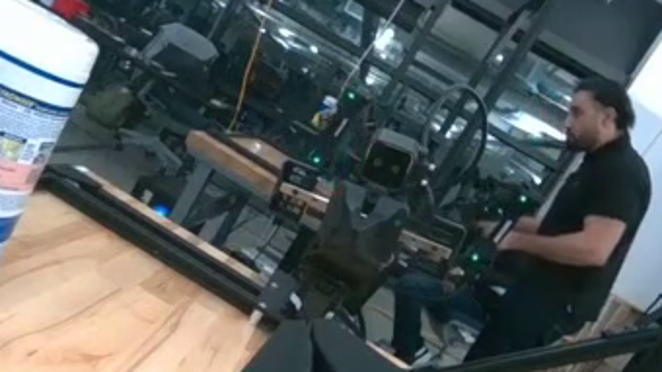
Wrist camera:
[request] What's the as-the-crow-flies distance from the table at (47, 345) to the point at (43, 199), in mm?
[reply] 334
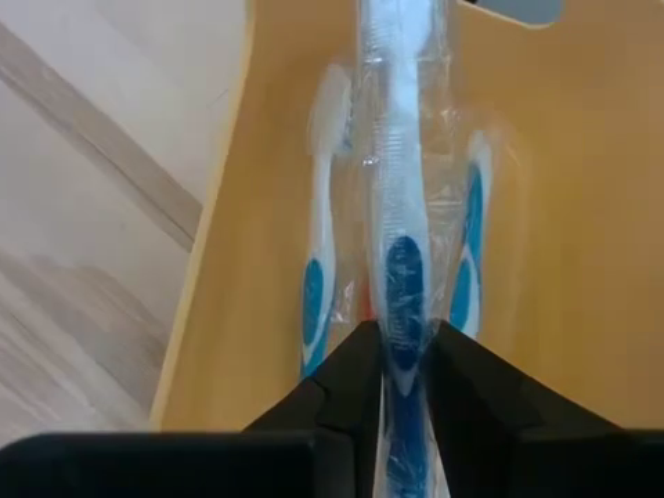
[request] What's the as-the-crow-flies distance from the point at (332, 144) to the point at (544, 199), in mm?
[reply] 83
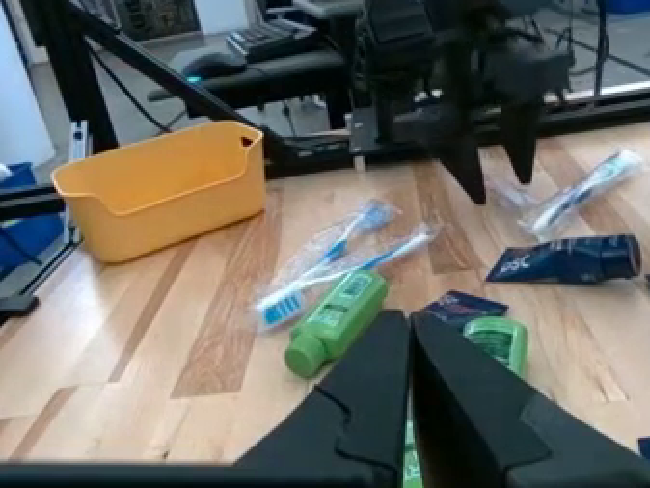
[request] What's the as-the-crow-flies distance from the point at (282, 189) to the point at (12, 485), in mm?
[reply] 700
